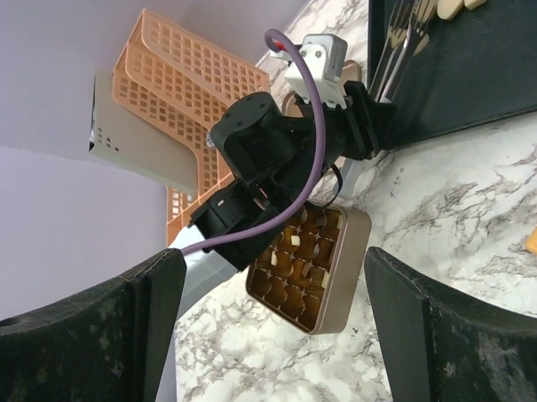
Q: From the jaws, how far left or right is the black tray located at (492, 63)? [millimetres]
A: 247 millimetres right
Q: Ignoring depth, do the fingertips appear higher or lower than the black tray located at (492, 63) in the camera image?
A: lower
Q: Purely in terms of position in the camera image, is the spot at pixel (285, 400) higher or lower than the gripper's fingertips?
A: lower
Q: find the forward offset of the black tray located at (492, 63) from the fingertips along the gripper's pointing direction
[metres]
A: 0.310 metres
